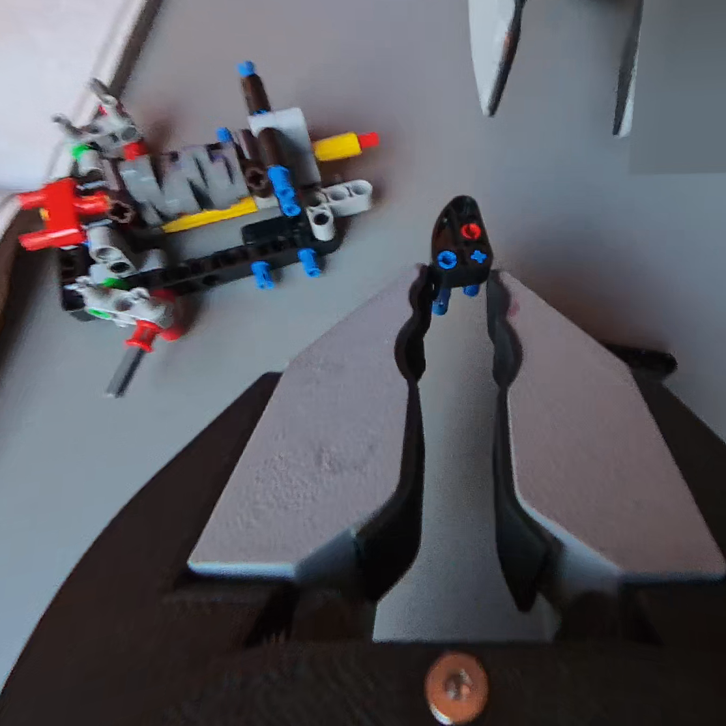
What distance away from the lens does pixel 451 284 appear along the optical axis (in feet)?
0.42

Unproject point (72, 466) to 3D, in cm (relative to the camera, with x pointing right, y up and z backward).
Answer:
(-8.2, -2.9, -17.8)

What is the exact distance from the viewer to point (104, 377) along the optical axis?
7.36 inches

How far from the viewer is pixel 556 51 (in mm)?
211

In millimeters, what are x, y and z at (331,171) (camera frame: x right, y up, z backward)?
(-10, 75, -205)

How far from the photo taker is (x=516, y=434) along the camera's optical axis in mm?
80

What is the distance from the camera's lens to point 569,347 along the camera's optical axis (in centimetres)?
9.6

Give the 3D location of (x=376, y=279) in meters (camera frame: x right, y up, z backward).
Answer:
(0.007, 0.030, -0.185)

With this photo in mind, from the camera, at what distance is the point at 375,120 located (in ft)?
0.69

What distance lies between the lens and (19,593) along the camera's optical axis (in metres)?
0.17

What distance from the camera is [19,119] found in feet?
0.74

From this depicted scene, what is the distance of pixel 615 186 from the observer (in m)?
0.18
